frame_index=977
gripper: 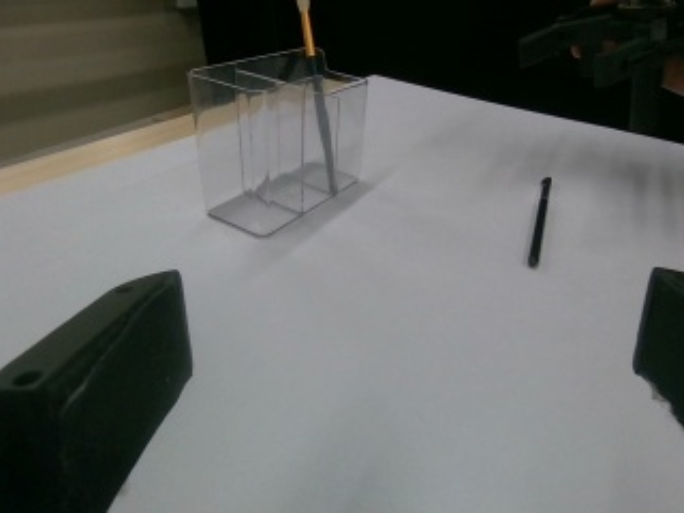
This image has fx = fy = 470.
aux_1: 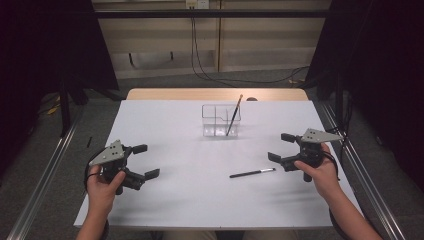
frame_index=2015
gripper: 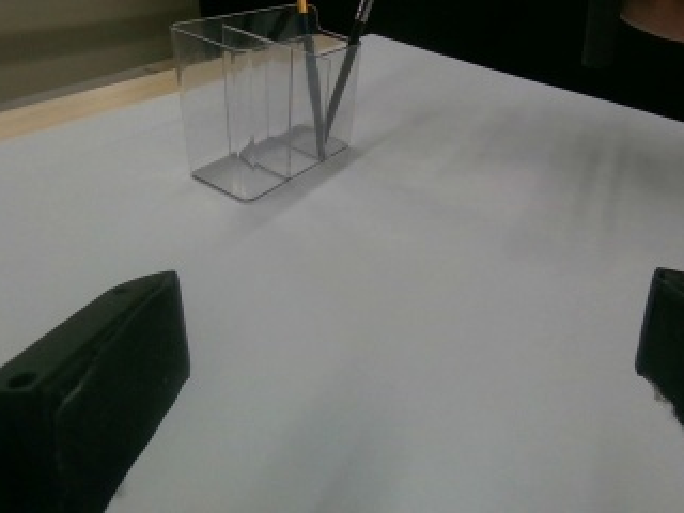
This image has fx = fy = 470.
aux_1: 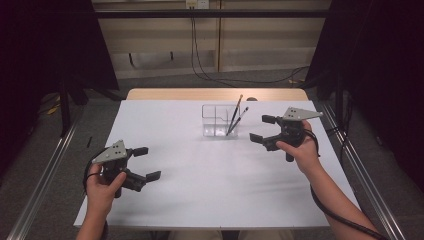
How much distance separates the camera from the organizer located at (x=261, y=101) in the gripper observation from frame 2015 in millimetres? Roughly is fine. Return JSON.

{"result_mm": 287}

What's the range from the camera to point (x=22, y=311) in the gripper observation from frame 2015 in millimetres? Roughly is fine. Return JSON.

{"result_mm": 231}

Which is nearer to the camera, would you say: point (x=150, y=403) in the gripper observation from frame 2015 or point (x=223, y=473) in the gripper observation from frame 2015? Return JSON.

{"result": "point (x=150, y=403) in the gripper observation from frame 2015"}

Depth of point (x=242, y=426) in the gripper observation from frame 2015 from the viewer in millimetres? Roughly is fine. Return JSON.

{"result_mm": 194}

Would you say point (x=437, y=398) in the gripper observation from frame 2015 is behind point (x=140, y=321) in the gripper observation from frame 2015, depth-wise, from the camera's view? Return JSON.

{"result": true}

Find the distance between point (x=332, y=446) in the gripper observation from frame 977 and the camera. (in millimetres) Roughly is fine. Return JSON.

{"result_mm": 196}

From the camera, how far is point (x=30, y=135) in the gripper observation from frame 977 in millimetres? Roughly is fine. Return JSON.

{"result_mm": 1372}

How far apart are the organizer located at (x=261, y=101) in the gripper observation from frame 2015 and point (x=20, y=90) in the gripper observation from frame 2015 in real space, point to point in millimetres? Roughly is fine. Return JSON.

{"result_mm": 1403}

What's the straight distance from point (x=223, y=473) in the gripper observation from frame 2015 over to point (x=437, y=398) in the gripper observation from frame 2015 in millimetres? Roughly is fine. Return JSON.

{"result_mm": 96}

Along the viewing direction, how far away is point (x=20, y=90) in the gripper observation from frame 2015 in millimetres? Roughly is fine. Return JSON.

{"result_mm": 1339}

